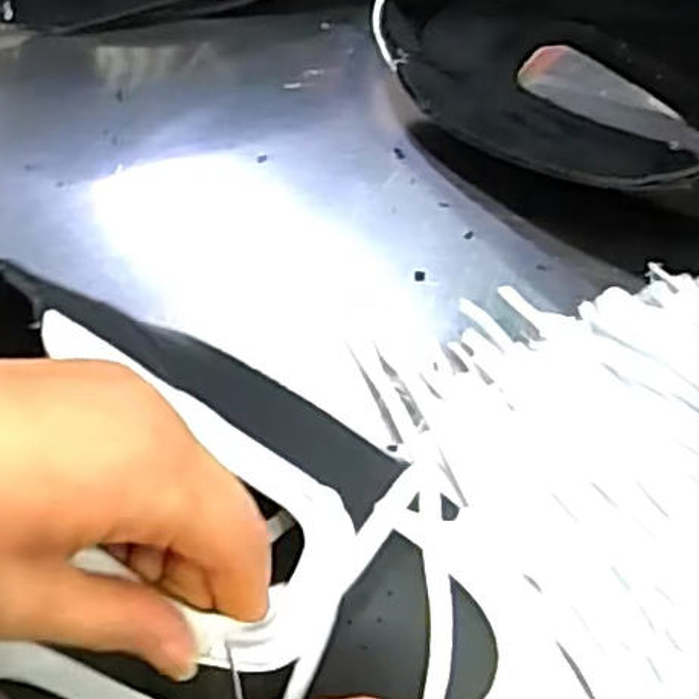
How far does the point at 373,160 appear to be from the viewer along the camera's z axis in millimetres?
454

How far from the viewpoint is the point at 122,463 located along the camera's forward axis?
21.8 cm

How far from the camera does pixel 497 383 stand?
0.35 meters

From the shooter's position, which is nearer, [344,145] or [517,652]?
[517,652]

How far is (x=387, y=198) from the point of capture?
441 mm

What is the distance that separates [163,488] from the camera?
0.724 feet

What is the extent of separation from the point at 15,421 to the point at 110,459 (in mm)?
25

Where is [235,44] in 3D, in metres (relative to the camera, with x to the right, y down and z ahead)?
(-0.067, -0.178, 0.526)

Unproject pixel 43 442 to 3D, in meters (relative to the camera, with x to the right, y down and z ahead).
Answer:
(-0.074, 0.022, 0.218)

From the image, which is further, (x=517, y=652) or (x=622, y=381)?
(x=622, y=381)

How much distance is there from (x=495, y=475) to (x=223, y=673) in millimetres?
120

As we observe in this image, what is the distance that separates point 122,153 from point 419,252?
0.17 meters

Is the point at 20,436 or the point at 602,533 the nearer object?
the point at 20,436

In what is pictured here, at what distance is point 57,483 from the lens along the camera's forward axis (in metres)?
0.21

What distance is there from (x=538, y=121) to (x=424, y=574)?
251 mm

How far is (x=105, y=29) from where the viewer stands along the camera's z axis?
52.6 centimetres

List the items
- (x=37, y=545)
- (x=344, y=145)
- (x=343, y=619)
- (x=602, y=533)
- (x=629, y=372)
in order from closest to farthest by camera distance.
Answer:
(x=37, y=545) < (x=343, y=619) < (x=602, y=533) < (x=629, y=372) < (x=344, y=145)

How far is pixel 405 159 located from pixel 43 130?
0.639 feet

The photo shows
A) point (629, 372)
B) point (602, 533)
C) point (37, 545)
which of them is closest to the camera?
point (37, 545)

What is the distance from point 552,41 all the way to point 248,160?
17.6 cm

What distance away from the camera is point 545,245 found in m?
0.42

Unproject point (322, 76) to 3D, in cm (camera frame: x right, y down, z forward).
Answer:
(-1.5, -14.9, 49.4)

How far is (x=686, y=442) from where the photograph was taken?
325 mm
